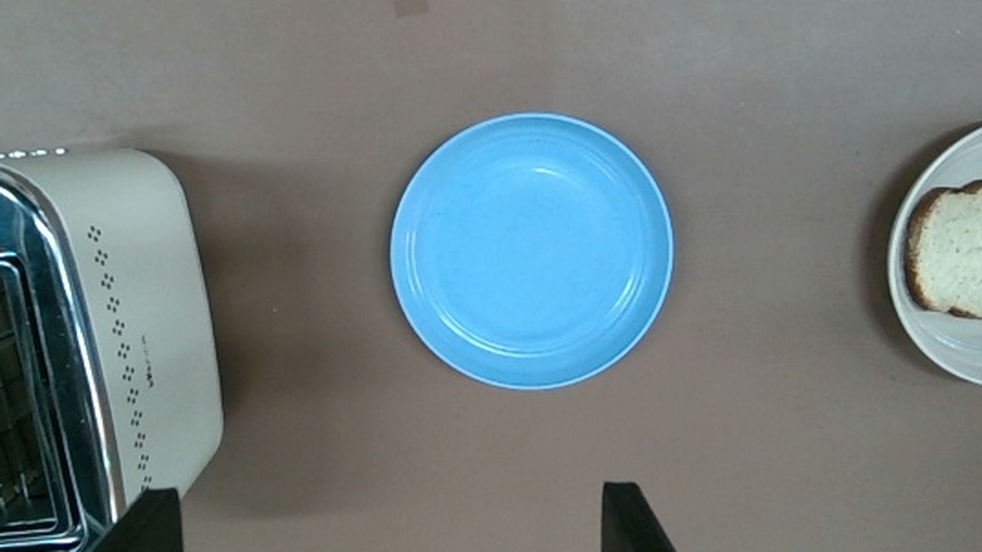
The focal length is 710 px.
To back off from the toaster, should the gripper head left or right in the camera's view? right
Which direction, right or left, in the camera's frame, would you tell someone to slide the toaster so it sits level with the gripper side to side? right
